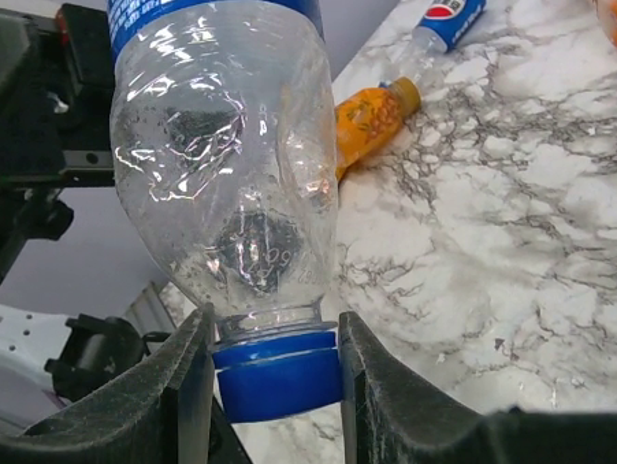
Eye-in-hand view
Operator: Estimate depth: point (x=90, y=381). Answer in metres. Round it. Tell me briefly.
Robot: Roughly 0.49 m from the viewpoint.
Operator: Point (x=424, y=91) further away than point (x=294, y=23)? (yes/no)
Robot: Yes
Operator: How far is point (x=289, y=320) from where the picture was taken? Answer in metres. Round it. Tell me briefly.
Robot: Around 0.12 m.
Operator: Estimate the real-world distance between point (x=289, y=320) and point (x=519, y=3). Answer in metres. Round it. Tell me briefly.
Robot: Best guess: 0.62 m.
Operator: Point (x=519, y=3) is it farther from camera than point (x=583, y=327)? (yes/no)
Robot: Yes
Operator: How far from the camera would you say point (x=26, y=174) is? Answer in metres. Round it. Tell me briefly.
Robot: Estimated at 0.23 m.
Operator: Based on this photo, what's the distance between point (x=294, y=23) and point (x=90, y=381)? Answer in metres. Round it. Tell me briefly.
Robot: Close to 0.45 m.
Operator: Report the point-to-point distance between point (x=583, y=327) and point (x=424, y=91). Answer in metres. Round it. Tell me briefly.
Robot: Somewhere around 0.38 m.
